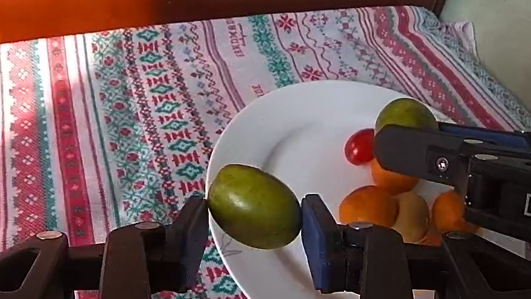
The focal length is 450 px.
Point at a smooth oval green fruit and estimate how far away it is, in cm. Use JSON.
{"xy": [251, 205], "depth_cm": 13.7}
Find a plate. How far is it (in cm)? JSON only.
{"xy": [292, 131], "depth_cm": 29.3}
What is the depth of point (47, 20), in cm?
32.1
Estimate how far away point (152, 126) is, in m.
0.281
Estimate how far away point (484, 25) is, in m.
0.419
